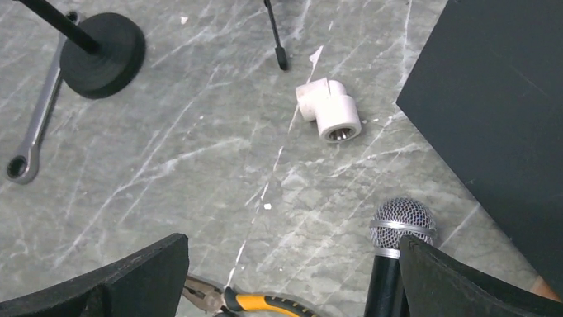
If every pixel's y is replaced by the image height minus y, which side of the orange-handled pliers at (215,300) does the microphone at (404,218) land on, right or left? right
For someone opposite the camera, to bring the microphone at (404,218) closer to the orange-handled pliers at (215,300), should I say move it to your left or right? right
